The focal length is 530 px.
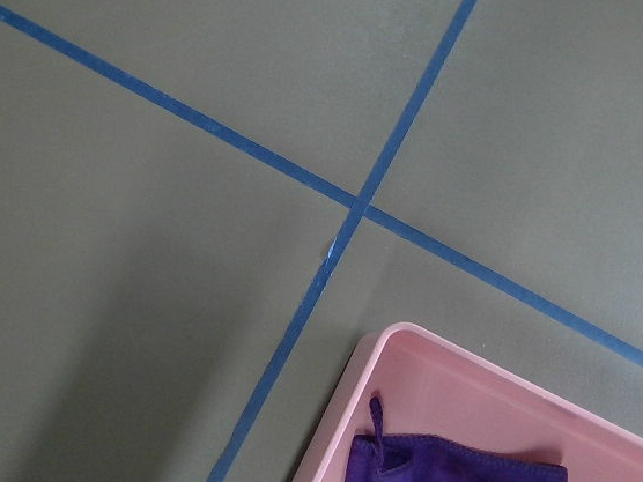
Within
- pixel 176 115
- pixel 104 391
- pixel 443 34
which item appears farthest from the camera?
pixel 443 34

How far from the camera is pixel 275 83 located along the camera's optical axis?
1.295ft

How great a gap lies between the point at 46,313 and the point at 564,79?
1.371 ft

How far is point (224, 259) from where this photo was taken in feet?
1.24

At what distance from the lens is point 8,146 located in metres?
0.37

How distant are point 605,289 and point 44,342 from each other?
40.5cm

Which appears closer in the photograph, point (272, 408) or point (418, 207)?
point (272, 408)

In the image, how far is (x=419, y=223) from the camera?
0.39 m

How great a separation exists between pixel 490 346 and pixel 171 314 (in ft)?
0.75

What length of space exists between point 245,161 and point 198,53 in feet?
0.28

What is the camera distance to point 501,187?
0.40 meters

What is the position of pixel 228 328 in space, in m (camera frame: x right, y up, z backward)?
(-0.065, -0.062, -0.373)

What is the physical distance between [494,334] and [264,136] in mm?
221

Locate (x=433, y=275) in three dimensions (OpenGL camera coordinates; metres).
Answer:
(0.082, -0.025, -0.390)

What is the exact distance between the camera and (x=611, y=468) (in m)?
0.39

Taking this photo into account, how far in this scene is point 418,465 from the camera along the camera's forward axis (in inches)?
14.33

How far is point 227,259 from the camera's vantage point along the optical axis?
1.240 feet

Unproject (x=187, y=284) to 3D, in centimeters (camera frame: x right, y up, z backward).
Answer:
(-9.4, -3.1, -37.4)

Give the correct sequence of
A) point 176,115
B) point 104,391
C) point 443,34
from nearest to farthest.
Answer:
point 104,391 < point 176,115 < point 443,34

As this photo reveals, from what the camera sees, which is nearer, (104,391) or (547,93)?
(104,391)

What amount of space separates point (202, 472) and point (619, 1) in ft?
1.56

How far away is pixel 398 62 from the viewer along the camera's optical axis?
1.329 feet

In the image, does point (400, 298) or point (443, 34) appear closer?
point (400, 298)
